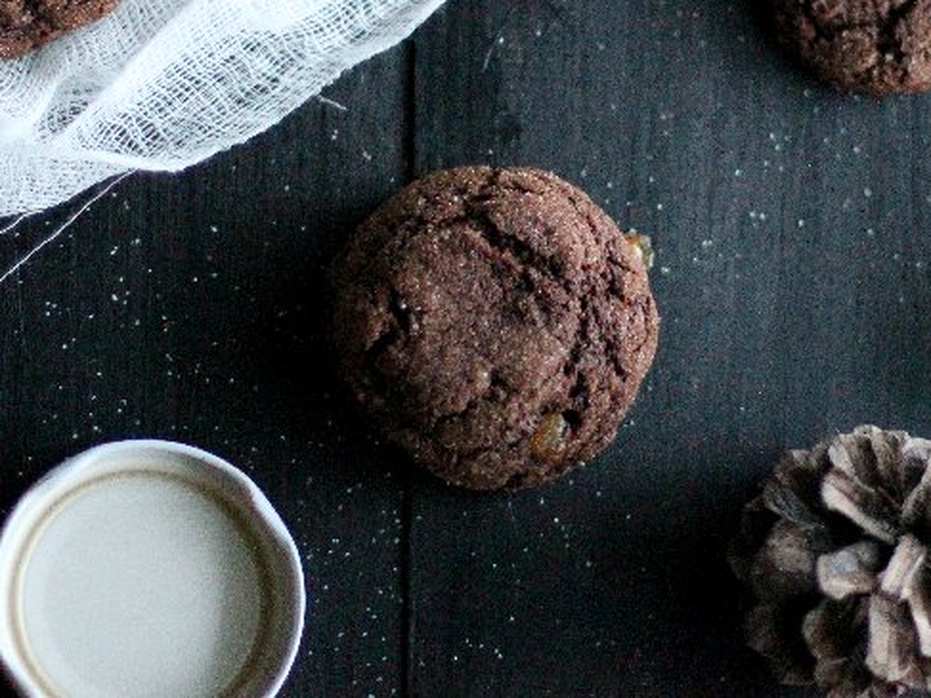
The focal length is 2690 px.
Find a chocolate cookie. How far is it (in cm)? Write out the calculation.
Pixel: (496, 326)
Edges: (385, 207), (603, 444)
Size in the image = sqrt((603 - 385)^2 + (444 - 207)^2) = 322 px
True size: about 6.3 cm
Depth = focal length * true size / size in the image = 2690 * 6.3 / 322 = 52.6 cm
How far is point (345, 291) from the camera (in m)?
0.53
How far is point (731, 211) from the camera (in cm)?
56.3
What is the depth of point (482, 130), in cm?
55.3
